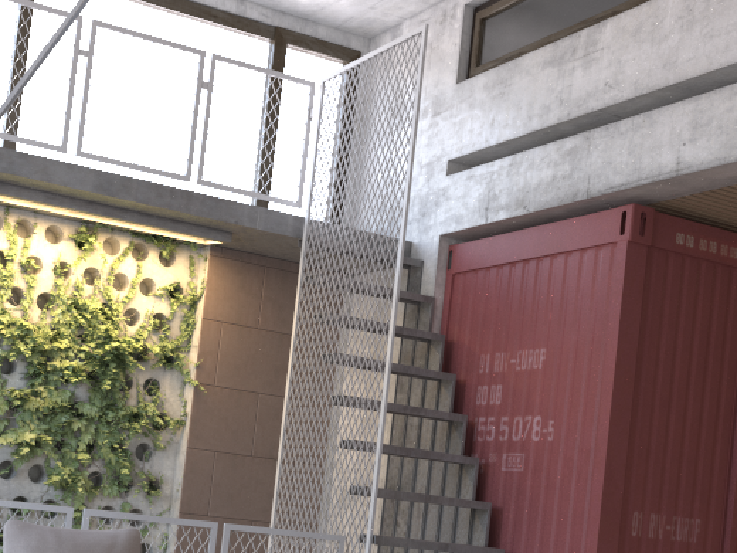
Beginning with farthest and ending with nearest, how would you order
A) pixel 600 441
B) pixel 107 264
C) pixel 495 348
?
1. pixel 107 264
2. pixel 495 348
3. pixel 600 441

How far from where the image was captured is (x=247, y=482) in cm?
959

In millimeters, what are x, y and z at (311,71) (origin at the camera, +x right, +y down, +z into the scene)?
(-486, -1668, 10538)

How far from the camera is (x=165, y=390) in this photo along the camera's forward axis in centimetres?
951

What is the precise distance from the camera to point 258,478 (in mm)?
9645

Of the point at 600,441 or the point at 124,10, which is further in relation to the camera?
the point at 124,10

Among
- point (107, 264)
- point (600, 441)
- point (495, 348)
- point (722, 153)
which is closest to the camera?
point (722, 153)

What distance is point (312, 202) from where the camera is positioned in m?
9.01

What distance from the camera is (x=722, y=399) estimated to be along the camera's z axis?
8059mm

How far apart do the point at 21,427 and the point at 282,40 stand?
3.83 metres

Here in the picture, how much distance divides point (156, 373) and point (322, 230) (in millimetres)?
1698

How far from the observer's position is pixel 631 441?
7639 millimetres

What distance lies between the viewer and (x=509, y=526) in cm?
815

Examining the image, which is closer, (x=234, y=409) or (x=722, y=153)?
(x=722, y=153)

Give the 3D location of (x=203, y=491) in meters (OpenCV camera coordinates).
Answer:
(-1.27, 1.65, 9.39)

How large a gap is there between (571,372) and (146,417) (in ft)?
10.8

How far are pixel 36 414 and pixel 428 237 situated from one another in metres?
3.19

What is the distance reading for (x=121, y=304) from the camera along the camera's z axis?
939 cm

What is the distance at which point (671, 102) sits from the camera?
25.7 feet

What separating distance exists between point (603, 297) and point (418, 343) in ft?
6.03

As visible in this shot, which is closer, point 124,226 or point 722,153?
point 722,153

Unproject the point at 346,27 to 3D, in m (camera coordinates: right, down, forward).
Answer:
(-0.20, -2.03, 10.64)

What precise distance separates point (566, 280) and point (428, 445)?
162 cm
